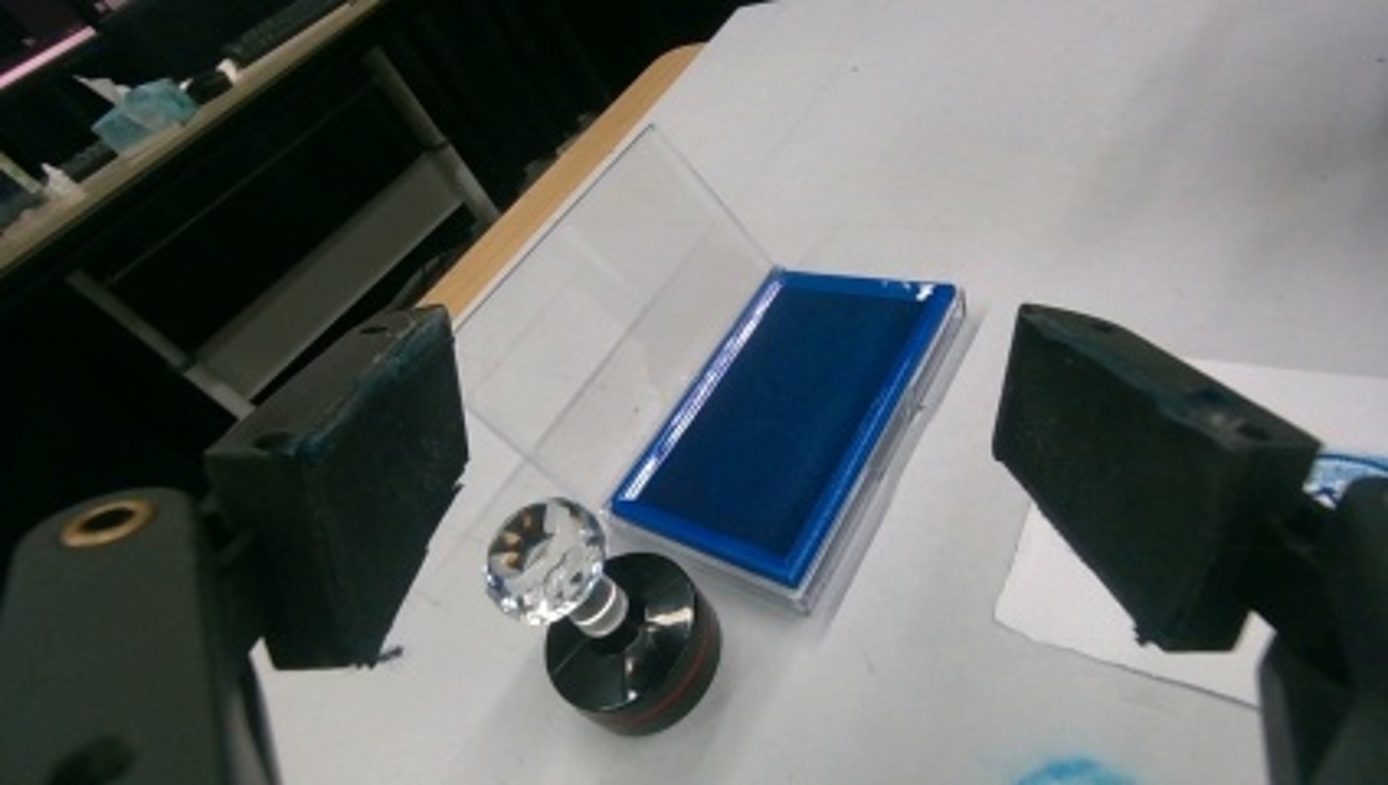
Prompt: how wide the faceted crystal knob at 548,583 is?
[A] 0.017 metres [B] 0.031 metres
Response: B

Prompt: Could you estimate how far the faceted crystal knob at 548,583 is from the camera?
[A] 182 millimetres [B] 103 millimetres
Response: A

